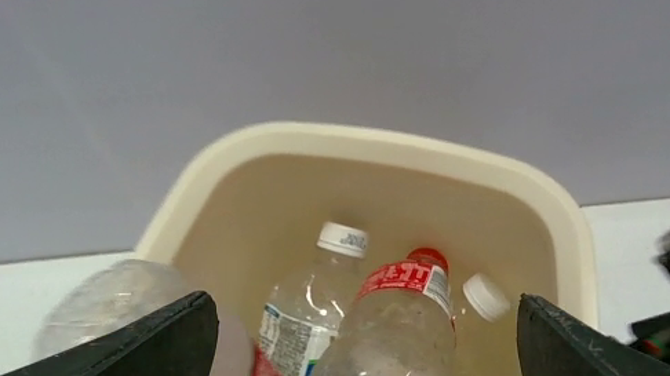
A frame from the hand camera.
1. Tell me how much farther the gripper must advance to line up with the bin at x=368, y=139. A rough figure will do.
About 14 cm, forward only.
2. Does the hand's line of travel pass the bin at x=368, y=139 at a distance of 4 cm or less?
No
